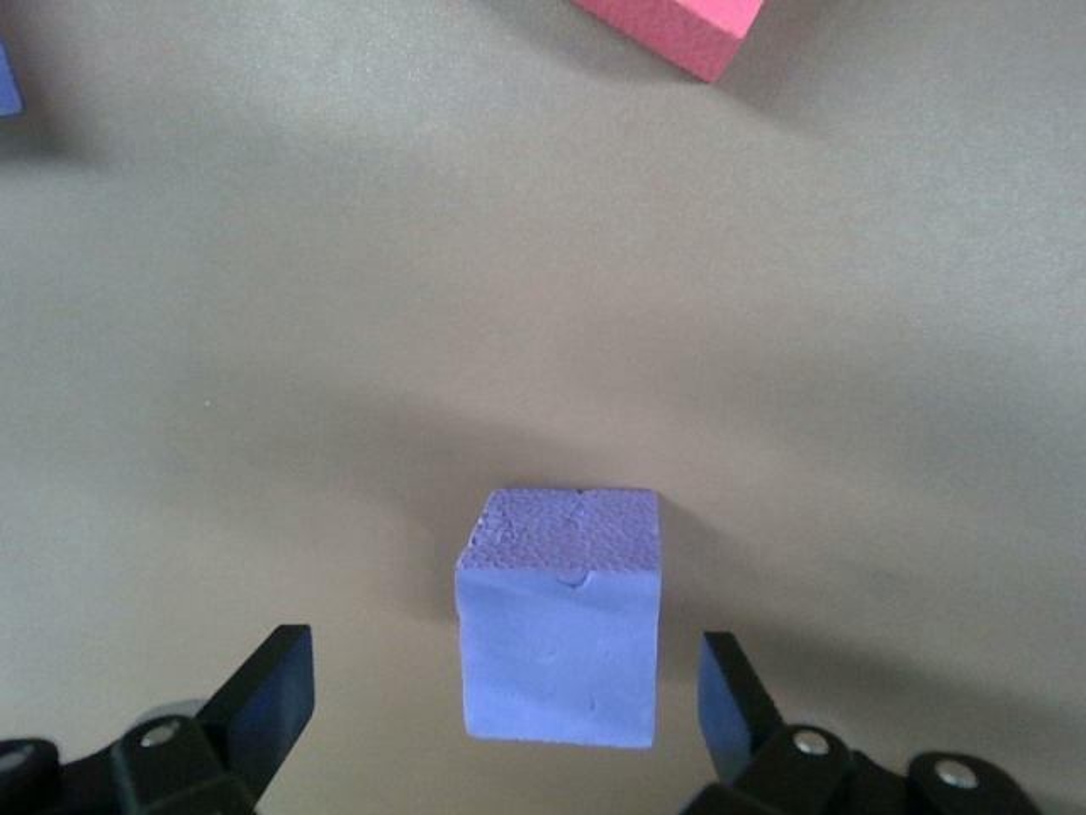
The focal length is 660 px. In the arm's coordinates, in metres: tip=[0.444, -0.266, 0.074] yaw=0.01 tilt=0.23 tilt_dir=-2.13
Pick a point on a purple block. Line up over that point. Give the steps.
Purple block: at (560, 615)
Where the gripper would land: (522, 610)
Error right in the picture: about 0.011 m
Error up in the picture: about -0.001 m
Picture right, in the arm's axes = (cos(yaw), sin(yaw)) = (cos(0.01), sin(0.01)) = (1.000, 0.010)
Picture up, in the arm's axes = (-sin(yaw), cos(yaw)) = (-0.010, 1.000)
Move = error right * picture right + error up * picture up = 0.011 * (1.000, 0.010) + (-0.001) * (-0.010, 1.000) = (0.011, -0.001) m
Target = tip + move = (0.444, -0.266) + (0.011, -0.001) = (0.455, -0.267) m
Length of the move = sqrt(0.011^2 + (-0.001)^2) = 0.011 m
Lined up to begin with (within 0.02 m)? 0.011 < 0.02, so yes
